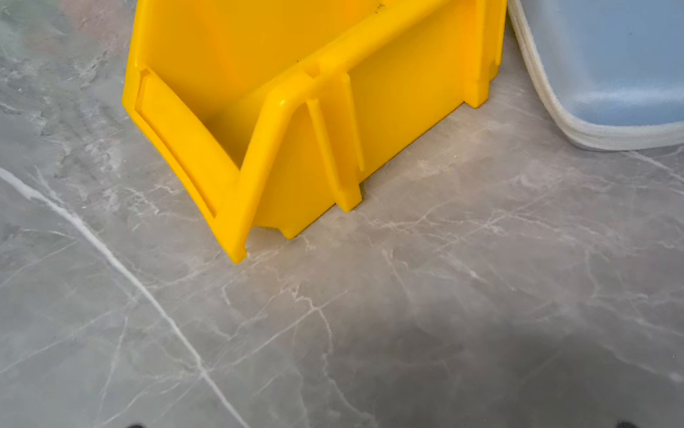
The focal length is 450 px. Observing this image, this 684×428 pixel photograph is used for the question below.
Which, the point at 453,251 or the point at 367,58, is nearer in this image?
the point at 367,58

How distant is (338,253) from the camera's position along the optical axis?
0.203 m

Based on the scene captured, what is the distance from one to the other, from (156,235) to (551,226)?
18.4 centimetres

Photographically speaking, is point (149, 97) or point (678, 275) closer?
point (678, 275)

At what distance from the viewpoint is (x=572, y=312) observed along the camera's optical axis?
17.1 cm

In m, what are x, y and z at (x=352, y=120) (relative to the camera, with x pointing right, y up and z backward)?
(0.005, 0.035, -0.176)

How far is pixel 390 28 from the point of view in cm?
16.2

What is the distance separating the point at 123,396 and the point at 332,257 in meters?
0.095

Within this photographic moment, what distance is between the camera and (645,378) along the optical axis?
15.4 cm

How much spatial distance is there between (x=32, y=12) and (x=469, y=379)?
41.2 cm

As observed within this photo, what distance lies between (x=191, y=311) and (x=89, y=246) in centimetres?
7.0

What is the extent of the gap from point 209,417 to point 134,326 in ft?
0.178

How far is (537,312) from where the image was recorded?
0.569 feet

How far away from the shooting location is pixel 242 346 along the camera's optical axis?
0.188 meters

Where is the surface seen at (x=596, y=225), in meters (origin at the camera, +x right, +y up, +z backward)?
(0.110, -0.004, -0.188)

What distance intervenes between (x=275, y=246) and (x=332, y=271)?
0.031 m

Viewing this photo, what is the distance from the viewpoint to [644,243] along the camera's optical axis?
180mm

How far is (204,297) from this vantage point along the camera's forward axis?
0.204 metres

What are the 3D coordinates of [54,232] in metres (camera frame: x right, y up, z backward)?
(-0.143, -0.008, -0.240)

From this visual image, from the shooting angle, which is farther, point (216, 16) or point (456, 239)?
point (216, 16)

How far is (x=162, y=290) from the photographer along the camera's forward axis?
209 mm

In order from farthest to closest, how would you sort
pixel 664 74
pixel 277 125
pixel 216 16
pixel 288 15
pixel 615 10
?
pixel 288 15
pixel 216 16
pixel 615 10
pixel 664 74
pixel 277 125

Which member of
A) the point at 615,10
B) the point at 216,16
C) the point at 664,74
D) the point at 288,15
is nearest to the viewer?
the point at 664,74
